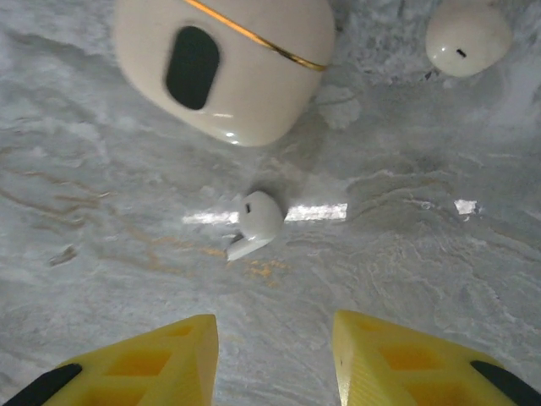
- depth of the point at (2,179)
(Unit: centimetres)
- 14.6 cm
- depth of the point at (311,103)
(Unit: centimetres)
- 9.7 cm
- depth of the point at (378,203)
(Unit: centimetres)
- 10.6 cm
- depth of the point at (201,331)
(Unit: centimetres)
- 7.9 cm
